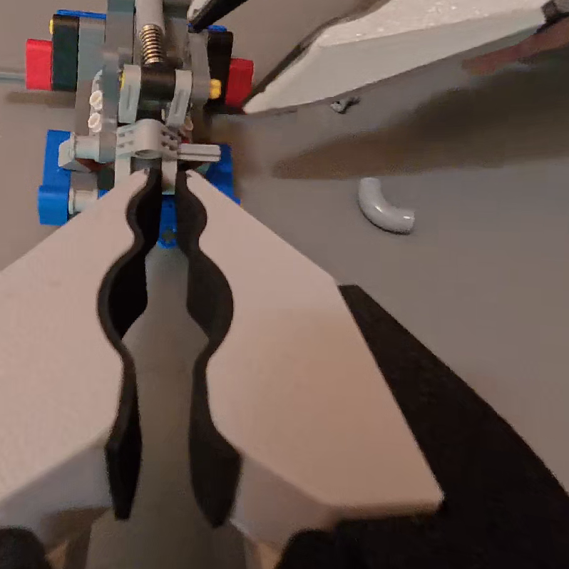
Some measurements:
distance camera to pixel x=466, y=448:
7.9 centimeters
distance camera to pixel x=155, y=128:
13.3 centimeters
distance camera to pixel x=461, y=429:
8.1 centimeters
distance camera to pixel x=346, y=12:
22.2 centimeters
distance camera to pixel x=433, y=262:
19.1 centimeters
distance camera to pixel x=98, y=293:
9.0 centimeters
